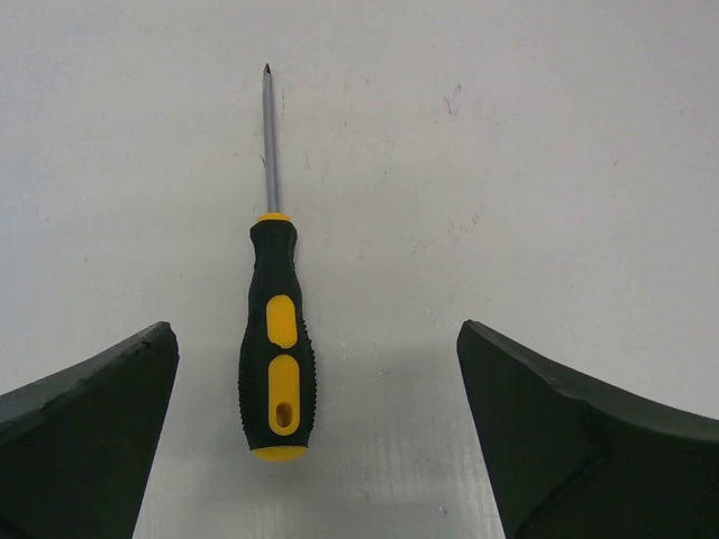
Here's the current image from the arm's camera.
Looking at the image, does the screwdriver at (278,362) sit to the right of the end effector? No.
